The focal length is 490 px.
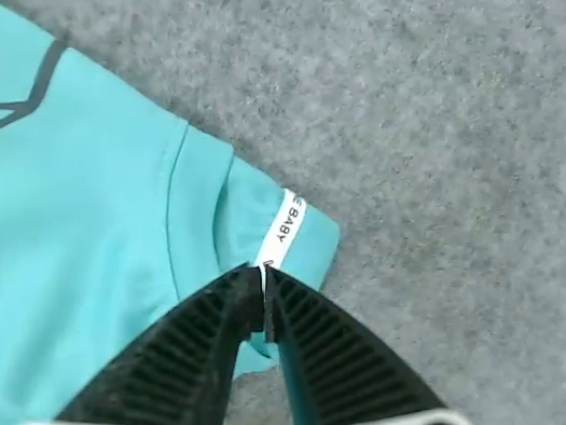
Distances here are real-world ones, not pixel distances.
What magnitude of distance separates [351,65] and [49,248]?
5.31 inches

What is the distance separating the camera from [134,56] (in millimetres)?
180

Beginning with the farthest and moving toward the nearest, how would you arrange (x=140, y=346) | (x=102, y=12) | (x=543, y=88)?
(x=543, y=88), (x=102, y=12), (x=140, y=346)

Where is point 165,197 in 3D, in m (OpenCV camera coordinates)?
(-0.044, -0.005, 0.184)

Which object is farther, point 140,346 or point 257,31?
point 257,31

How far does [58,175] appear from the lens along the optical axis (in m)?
0.18

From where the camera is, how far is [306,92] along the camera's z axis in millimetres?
195

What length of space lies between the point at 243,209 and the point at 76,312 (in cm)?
7.2

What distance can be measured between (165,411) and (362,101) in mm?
151

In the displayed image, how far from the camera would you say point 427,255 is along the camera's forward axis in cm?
21.9

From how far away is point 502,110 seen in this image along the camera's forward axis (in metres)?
0.21

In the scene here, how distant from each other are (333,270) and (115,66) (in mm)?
117

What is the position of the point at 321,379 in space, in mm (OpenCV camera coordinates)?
(7, 31, 91)

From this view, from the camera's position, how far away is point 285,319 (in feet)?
0.35

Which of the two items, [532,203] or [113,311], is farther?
[532,203]

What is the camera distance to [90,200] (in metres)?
0.18

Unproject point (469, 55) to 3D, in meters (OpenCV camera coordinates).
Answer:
(0.078, -0.066, 0.206)

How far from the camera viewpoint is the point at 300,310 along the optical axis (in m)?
0.11

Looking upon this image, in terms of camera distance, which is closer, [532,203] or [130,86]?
[130,86]

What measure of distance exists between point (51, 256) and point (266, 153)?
89 mm

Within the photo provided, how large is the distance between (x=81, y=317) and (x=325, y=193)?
0.10 m

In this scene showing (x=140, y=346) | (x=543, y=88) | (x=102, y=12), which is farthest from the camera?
(x=543, y=88)

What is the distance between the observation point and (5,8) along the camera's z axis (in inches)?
6.66
